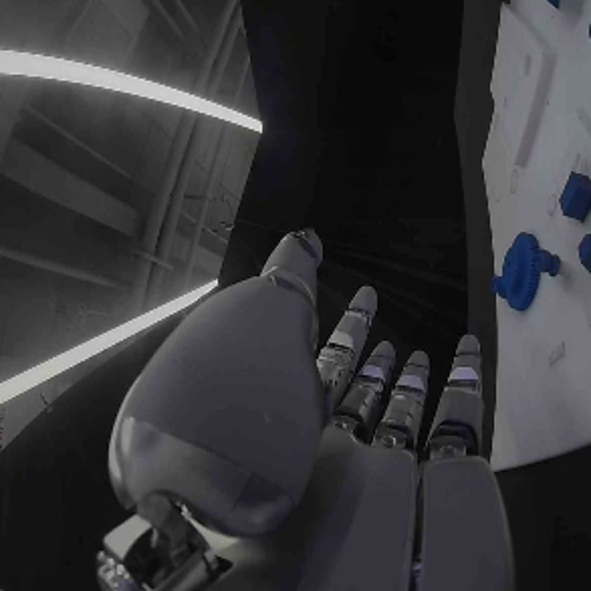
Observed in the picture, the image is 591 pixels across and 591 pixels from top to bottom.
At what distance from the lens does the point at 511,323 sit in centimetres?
18.0

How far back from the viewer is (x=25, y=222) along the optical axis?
1.363 metres

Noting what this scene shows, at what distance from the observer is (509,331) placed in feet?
0.594

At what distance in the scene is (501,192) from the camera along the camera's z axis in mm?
217

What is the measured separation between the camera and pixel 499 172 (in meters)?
0.223

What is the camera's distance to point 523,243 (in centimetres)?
15.3
